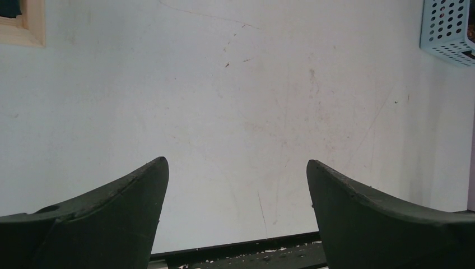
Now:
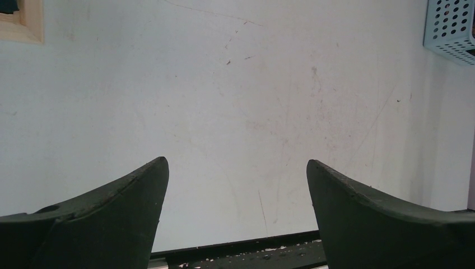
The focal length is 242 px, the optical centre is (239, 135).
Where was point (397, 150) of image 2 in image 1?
[396, 151]
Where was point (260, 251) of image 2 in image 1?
[260, 252]
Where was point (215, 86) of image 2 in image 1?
[214, 88]
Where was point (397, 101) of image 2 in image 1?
[395, 102]
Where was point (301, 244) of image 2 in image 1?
[301, 245]
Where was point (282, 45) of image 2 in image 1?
[279, 47]
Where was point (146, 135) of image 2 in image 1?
[146, 136]
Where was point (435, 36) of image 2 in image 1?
[431, 38]
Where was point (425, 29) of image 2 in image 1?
[422, 31]
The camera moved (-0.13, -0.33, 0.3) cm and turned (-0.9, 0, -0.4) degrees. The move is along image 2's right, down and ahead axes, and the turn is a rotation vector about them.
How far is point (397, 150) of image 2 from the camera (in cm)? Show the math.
In image 1: (396, 151)
Lens distortion: small
Corrected for the turn = (396, 151) rotated by (0.9, 0, 0.4) degrees = (396, 148)
Disparity in y = 148 − 150 = -2 px, too small to triangulate
Depth by eye ≈ 50.7 cm
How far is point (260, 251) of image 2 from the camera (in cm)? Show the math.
In image 1: (260, 252)
Lens distortion: small
Corrected for the turn = (260, 252) rotated by (0.9, 0, 0.4) degrees = (259, 247)
Disparity in y = 247 − 251 = -4 px, too small to triangulate
Depth by eye ≈ 36.0 cm
